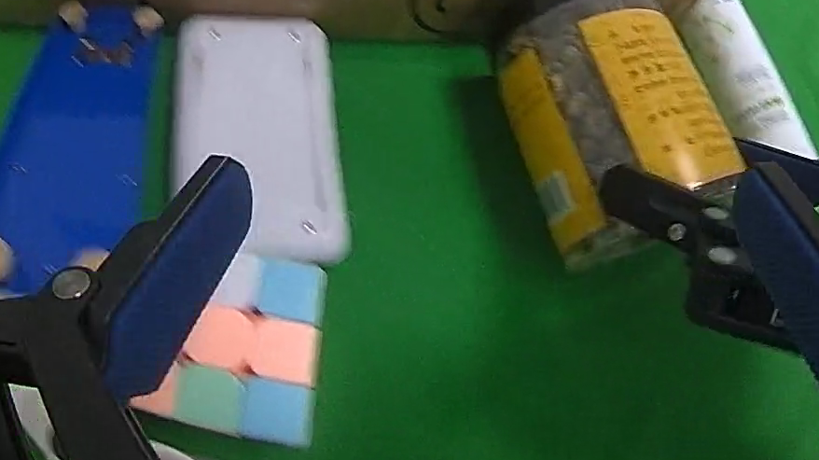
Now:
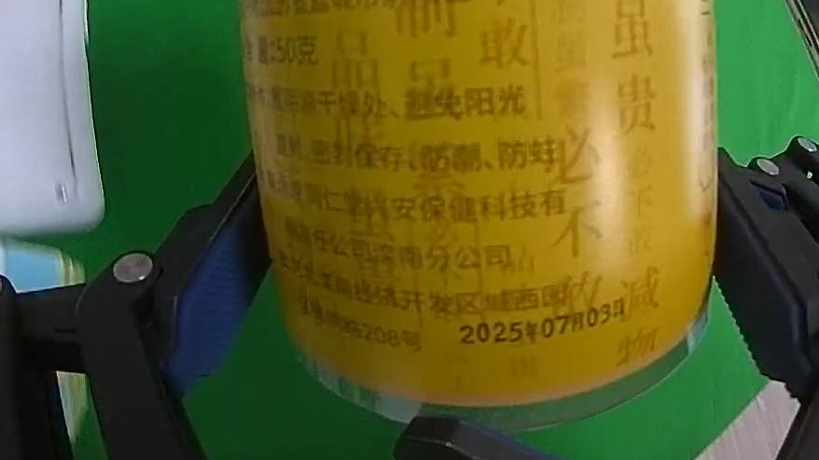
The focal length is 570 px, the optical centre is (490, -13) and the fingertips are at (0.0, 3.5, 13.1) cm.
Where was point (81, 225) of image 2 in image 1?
[328, 257]
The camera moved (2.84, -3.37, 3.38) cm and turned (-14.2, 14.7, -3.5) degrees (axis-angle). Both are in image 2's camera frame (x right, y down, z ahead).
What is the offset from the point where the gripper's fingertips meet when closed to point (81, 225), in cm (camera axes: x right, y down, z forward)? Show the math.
Same point in image 1: (328, 257)
Lens distortion: too large to triangulate
Depth ~ 14.5 cm
Right of the camera ~ -14.0 cm
Down from the camera ~ 8.1 cm
From the fingertips = (right, down, depth) - fingertips = (-14.0, 8.1, 14.5) - (0.0, 3.5, 13.1) = (-14.0, 4.6, 1.4) cm
Between the fingers? no
